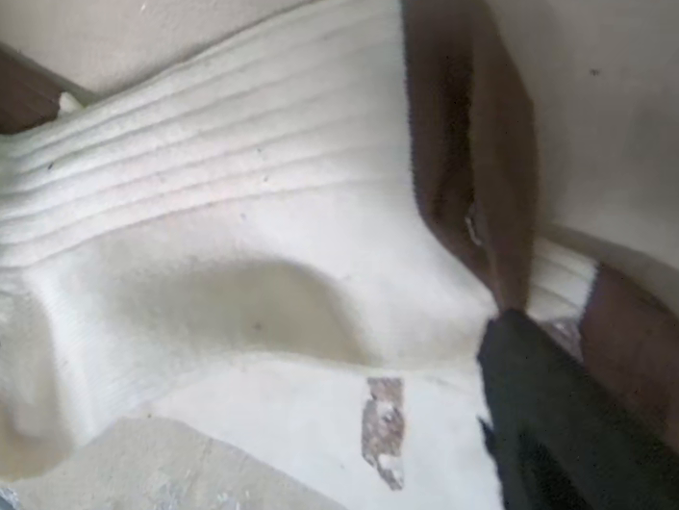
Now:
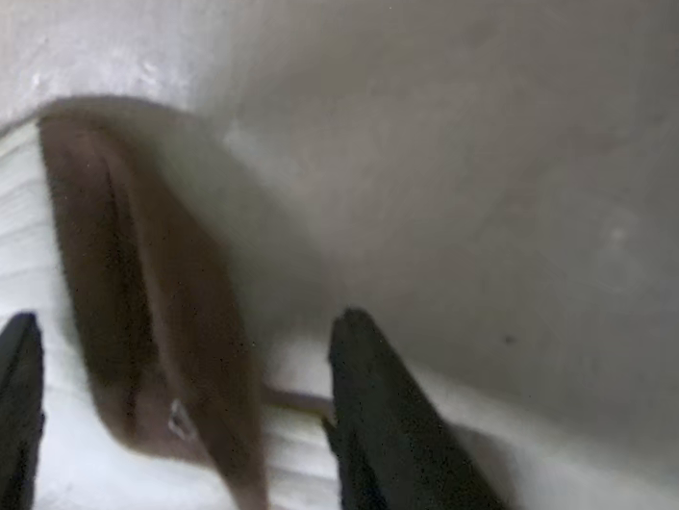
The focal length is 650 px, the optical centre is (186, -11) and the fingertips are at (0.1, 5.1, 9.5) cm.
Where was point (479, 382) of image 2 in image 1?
[571, 112]
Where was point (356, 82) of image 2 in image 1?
out of view
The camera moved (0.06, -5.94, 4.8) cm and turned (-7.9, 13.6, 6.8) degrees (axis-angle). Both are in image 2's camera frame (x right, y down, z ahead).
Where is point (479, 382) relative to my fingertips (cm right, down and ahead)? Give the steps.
In image 1: (571, 112)
Lens distortion: small
Corrected for the turn = (571, 112) rotated by (7.9, -13.6, -6.8) degrees = (388, -19)
Shift in y = -19 - 382 = -401 px
Pixels from centre = -19 - (-11) = -8 px
Depth = (focal length * move down - pixels from centre * move ahead) / shift = (650 * (-5.94) - (-8) * 4.8) / (-401) = (-3861 - (-38.4)) / (-401) = -3822.6 / (-401) = 9.5 cm
Right of the camera ~ 4.3 cm
Down from the camera ~ 5.4 cm
Offset = (right, down, depth) - fingertips = (4.3, 5.4, 9.5) - (0.1, 5.1, 9.5) = (4.2, 0.3, 0.0) cm
Would closing now pinch that exact spot? maybe
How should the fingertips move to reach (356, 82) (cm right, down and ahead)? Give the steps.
In image 1: out of view, so can't triangulate
Depth ~ 9.4 cm
Right of the camera ~ 2.5 cm
Down from the camera ~ 1.2 cm
Offset = (right, down, depth) - fingertips = (2.5, 1.2, 9.4) - (0.1, 5.1, 9.5) = (2.4, -3.9, -0.1) cm
Would closing now pinch that exact spot? no
